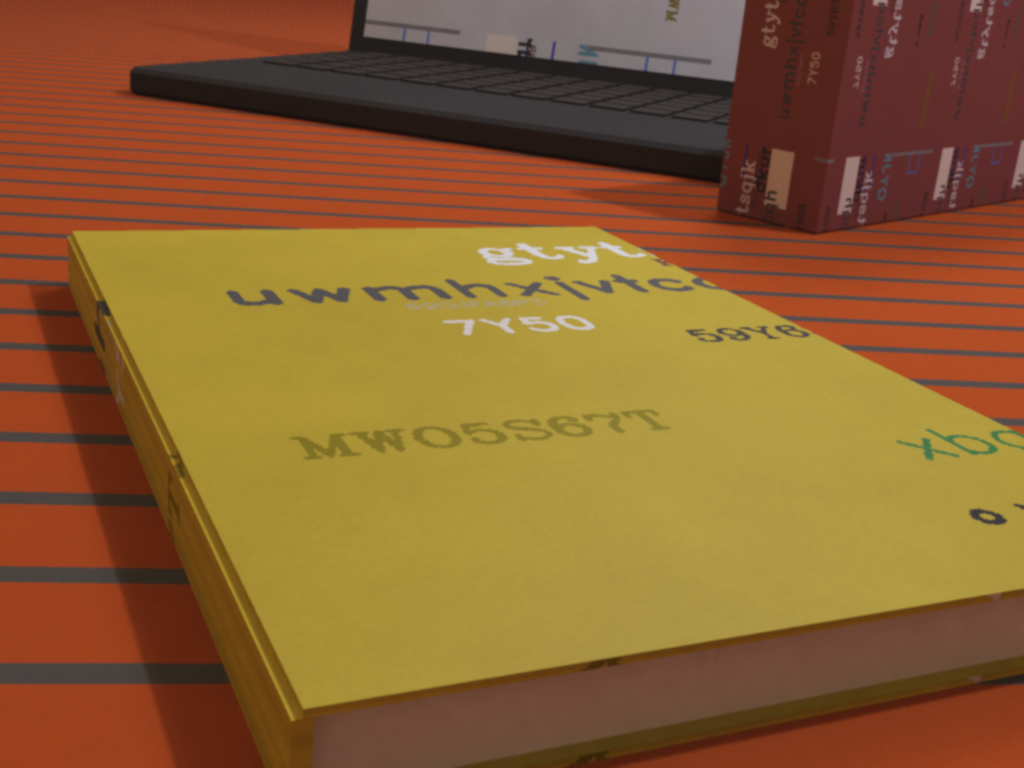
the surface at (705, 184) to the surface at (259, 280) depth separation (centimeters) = 22.4
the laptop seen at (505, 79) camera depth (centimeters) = 63.9
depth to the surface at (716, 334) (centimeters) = 23.4
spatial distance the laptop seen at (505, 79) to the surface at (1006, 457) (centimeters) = 48.8
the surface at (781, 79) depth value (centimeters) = 39.2
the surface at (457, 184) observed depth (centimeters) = 42.3
